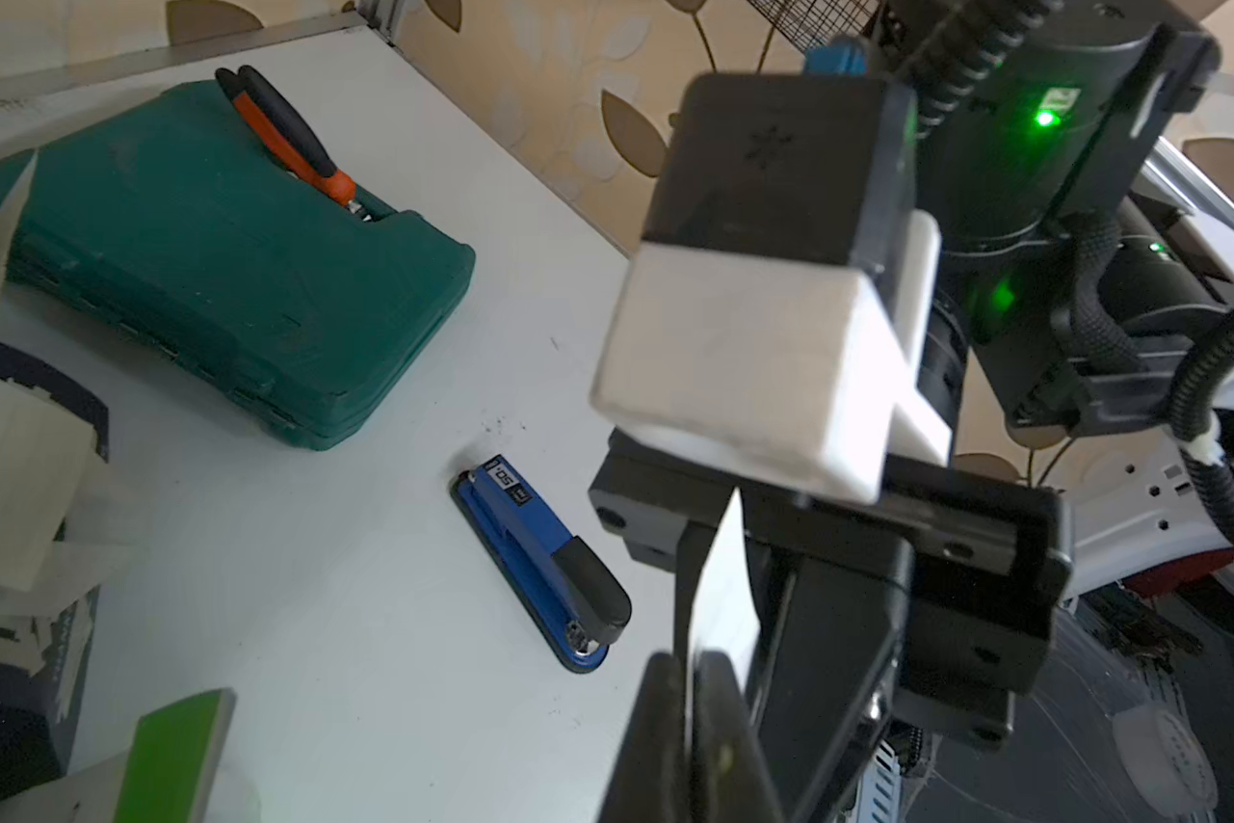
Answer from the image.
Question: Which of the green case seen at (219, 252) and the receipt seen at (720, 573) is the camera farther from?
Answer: The green case is more distant.

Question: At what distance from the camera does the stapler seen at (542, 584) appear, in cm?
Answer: Roughly 44.7 cm.

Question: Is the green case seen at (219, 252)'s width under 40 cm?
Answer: Yes

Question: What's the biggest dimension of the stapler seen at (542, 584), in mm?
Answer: That's around 147 mm.

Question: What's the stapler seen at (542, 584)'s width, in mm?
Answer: Best guess: 56 mm.

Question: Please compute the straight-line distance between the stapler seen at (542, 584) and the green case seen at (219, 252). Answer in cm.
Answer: Just about 29.4 cm.

